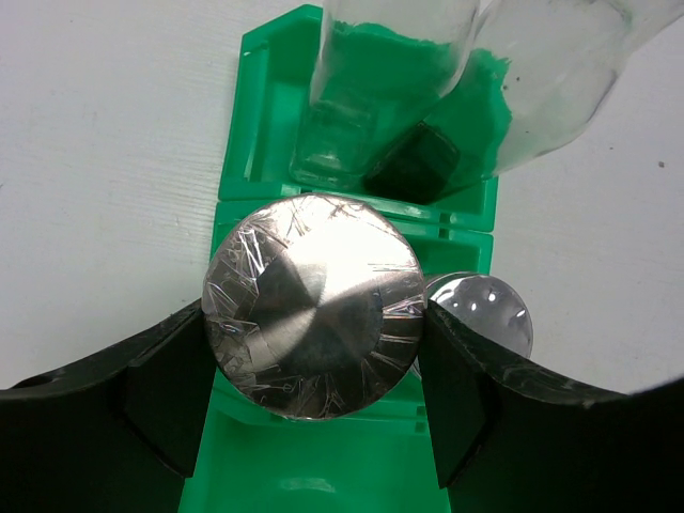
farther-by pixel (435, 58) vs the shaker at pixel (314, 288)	0.03 m
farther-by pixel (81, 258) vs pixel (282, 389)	0.17 m
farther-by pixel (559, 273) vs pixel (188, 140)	0.05 m
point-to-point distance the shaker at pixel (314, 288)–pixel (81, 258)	0.25 m
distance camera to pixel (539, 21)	0.14 m
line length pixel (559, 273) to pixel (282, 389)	0.32 m
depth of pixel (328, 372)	0.12 m
